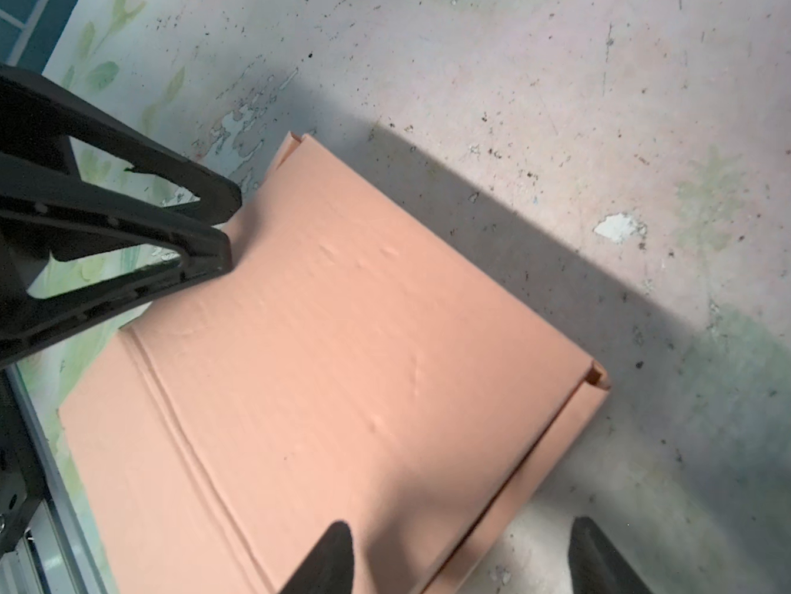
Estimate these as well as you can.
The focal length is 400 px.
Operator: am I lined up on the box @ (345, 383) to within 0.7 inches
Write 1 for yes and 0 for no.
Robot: 0
